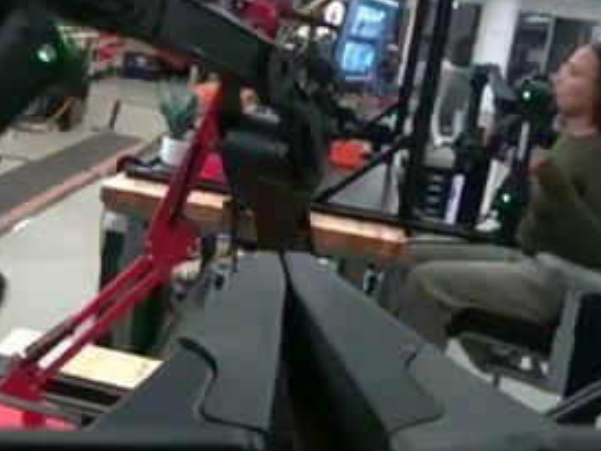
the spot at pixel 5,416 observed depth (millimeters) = 720
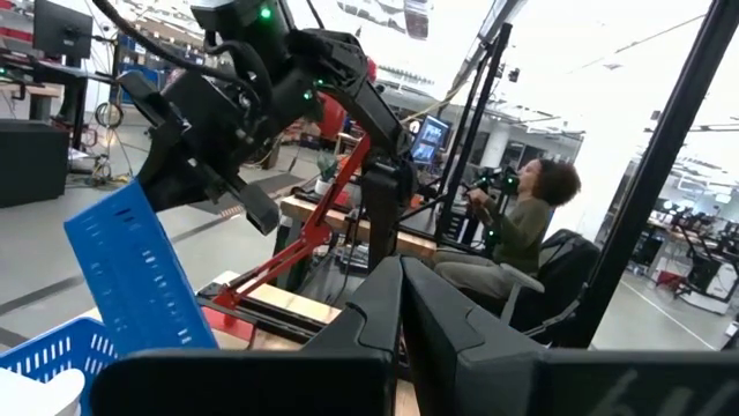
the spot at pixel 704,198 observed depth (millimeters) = 4654
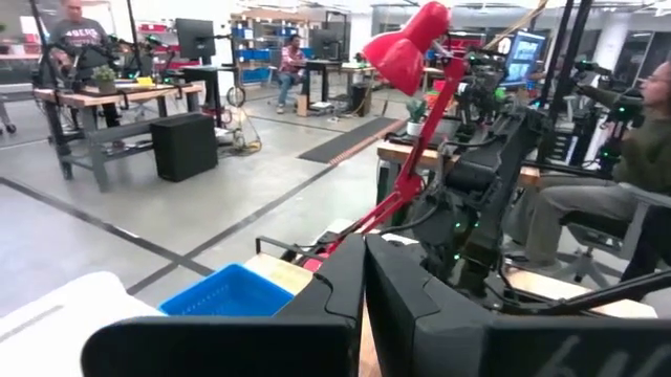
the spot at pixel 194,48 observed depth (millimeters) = 3881
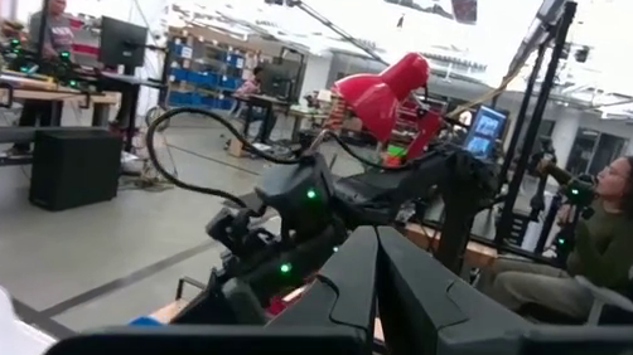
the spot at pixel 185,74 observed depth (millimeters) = 5408
